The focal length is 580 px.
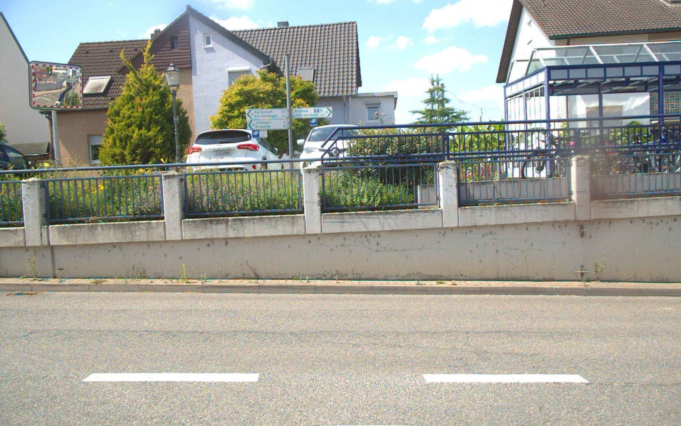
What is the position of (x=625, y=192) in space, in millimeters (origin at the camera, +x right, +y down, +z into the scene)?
(5555, -376, 11291)

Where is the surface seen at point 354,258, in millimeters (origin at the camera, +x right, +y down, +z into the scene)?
(261, 811, 10901)

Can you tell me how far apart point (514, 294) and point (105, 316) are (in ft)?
22.3

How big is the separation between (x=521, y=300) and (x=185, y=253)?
605 cm

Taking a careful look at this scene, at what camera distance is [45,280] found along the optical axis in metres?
10.6

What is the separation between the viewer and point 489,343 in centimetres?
677

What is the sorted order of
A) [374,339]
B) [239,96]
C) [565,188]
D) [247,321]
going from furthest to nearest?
1. [239,96]
2. [565,188]
3. [247,321]
4. [374,339]

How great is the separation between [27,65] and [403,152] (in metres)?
7.34

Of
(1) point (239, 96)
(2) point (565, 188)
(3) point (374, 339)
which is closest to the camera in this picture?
(3) point (374, 339)

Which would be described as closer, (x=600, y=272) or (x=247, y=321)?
(x=247, y=321)

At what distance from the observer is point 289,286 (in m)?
10.4

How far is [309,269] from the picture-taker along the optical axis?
10914 millimetres

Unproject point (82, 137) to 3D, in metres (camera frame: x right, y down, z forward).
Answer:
(-13.90, -3.87, 31.58)

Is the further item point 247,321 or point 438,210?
point 438,210

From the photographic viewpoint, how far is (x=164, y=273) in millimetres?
10812

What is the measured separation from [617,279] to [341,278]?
5.33 meters

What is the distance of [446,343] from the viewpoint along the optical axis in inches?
264

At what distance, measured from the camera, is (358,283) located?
1052 centimetres

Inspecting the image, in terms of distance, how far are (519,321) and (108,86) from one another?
1179 inches

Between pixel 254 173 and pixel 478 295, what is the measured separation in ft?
18.6

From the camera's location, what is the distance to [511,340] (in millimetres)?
6931

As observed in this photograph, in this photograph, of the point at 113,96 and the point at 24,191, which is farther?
the point at 113,96

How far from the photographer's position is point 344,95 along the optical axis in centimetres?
2985
